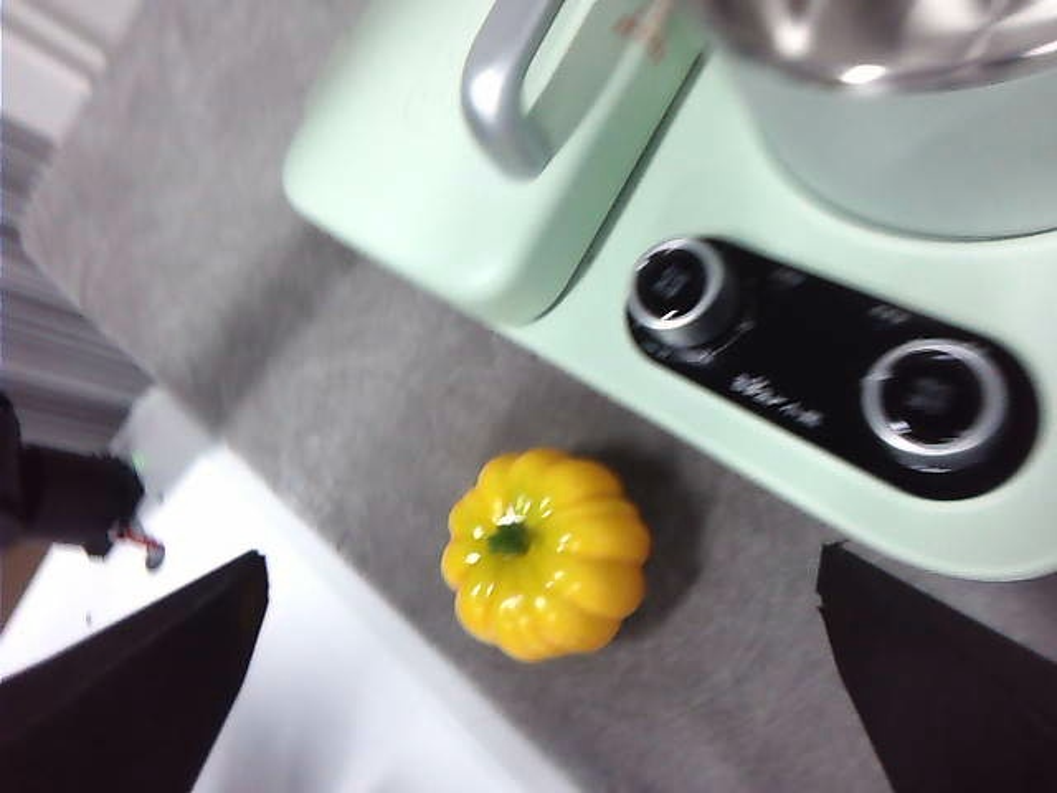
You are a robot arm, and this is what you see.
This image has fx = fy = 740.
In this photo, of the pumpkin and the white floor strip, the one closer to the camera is the pumpkin.
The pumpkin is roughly 3.2 inches across.
